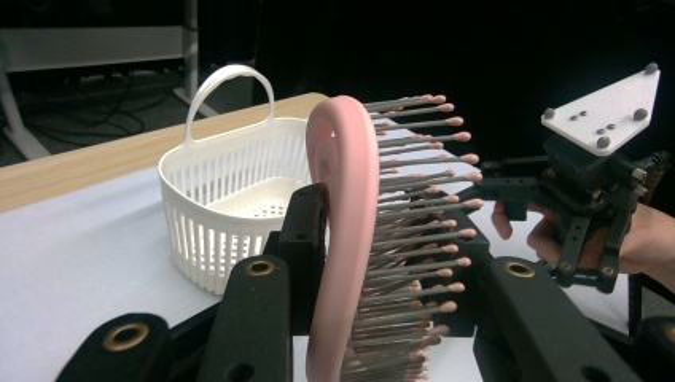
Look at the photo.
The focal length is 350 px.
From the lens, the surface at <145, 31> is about 1.511 m away.
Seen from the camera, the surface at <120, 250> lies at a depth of 0.300 m.
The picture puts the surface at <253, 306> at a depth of 0.060 m.
